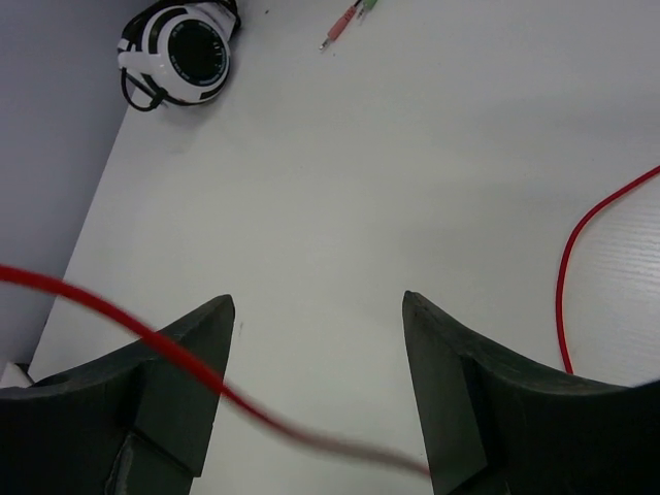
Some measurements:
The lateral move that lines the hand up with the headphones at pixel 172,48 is 0.156 m left.
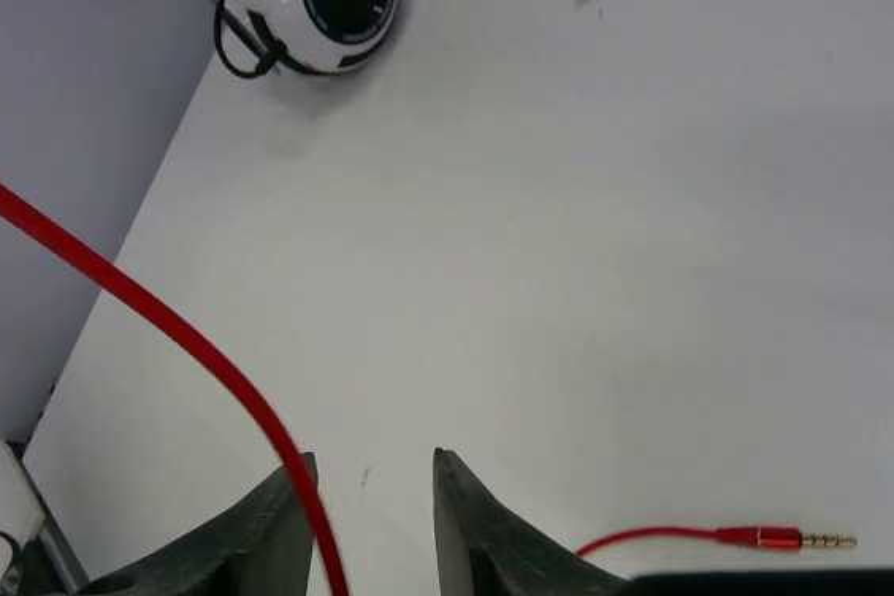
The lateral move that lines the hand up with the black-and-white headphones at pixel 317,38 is 0.042 m left.
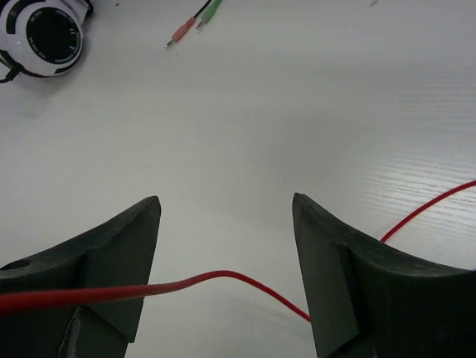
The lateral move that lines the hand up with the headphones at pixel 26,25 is 0.235 m left.
